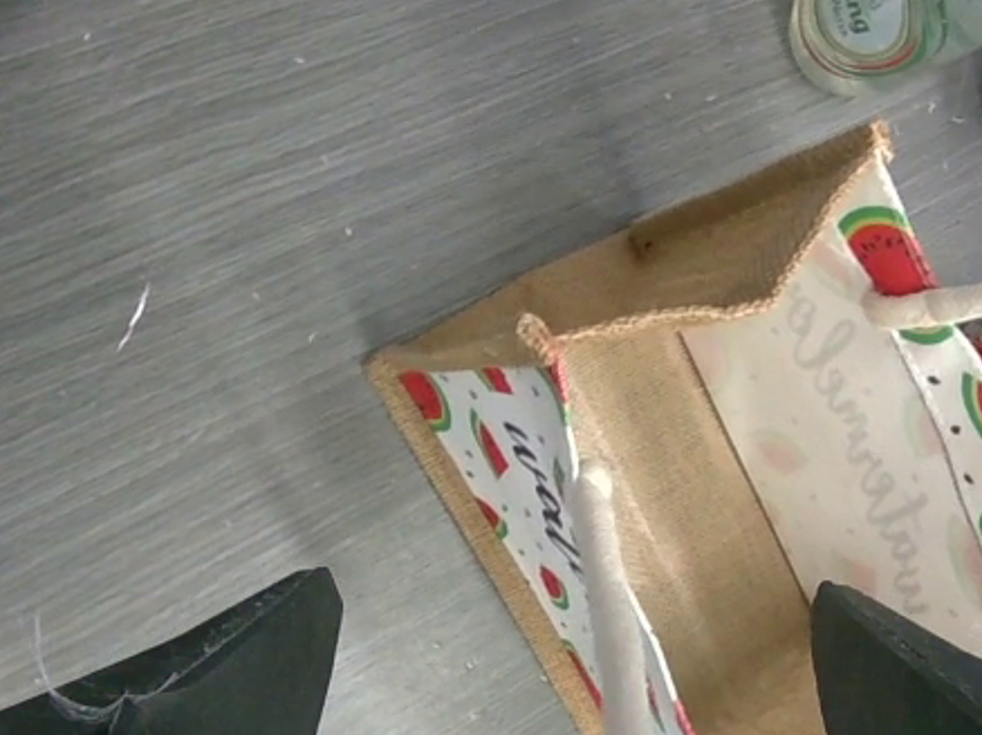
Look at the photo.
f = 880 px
> The bag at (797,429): left or right of the hand? Reply in plain English.
The lateral correction needed for the bag is to the right.
> The Chang bottle: left or right of the hand? Reply in plain English.
The lateral correction needed for the Chang bottle is to the right.
> If the hand keeps moving straight where it points, how far until the fingertips are level with the Chang bottle? Reply in plain English.
Along where the gripper points, the separation between its tips and the Chang bottle is 282 mm.
> Compute the distance along the gripper's forward axis from the finger tips to the bag. Reply in plain English.
The forward offset of the bag from the gripper's fingertips along the approach axis is 169 mm.
